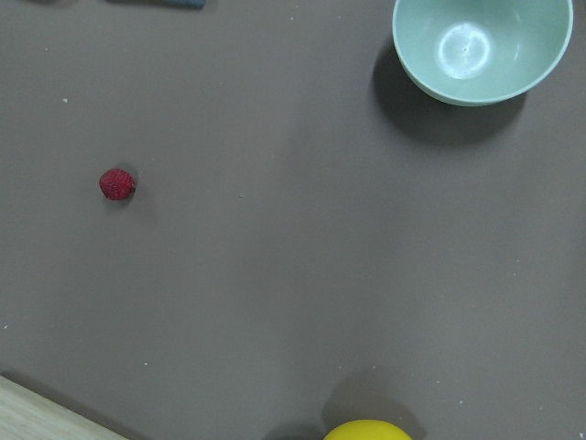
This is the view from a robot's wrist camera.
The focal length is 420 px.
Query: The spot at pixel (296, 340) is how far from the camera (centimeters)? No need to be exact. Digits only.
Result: 39
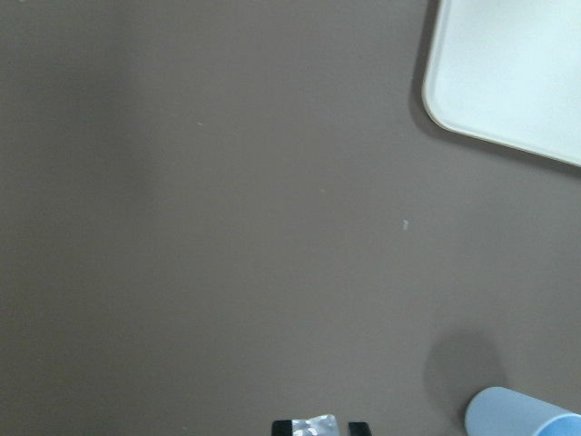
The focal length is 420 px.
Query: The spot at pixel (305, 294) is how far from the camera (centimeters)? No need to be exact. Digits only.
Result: 35
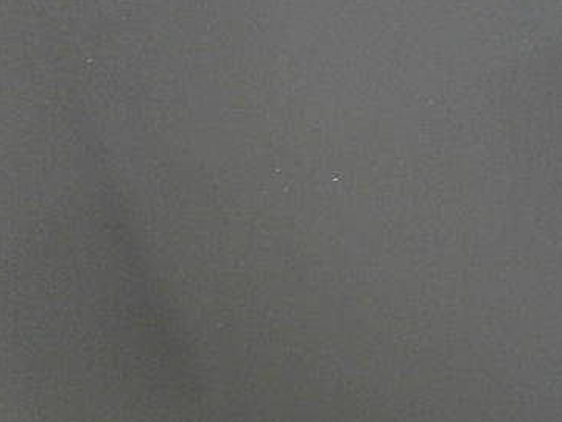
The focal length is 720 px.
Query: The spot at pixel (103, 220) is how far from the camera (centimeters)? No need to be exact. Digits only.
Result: 31
